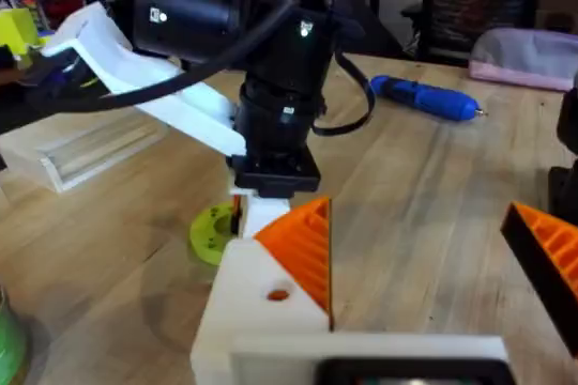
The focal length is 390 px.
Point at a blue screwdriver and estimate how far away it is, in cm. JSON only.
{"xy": [451, 105], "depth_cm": 64.0}
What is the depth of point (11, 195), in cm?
49.2
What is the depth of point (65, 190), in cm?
49.9
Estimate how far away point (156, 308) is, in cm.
35.2
